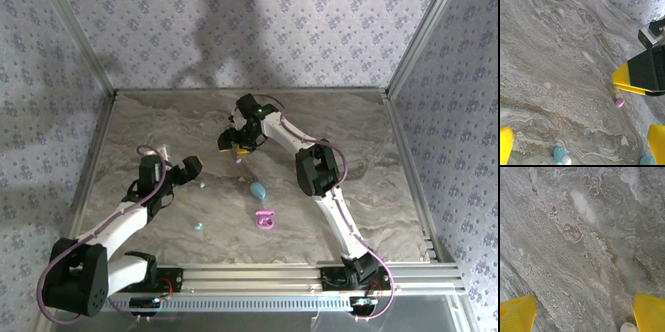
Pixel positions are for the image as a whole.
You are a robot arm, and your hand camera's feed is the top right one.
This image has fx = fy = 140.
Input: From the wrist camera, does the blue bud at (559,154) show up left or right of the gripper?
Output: Left
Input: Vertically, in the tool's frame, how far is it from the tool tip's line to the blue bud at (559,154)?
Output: Down by 82 millimetres
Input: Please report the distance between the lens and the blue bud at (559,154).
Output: Approximately 168 millimetres
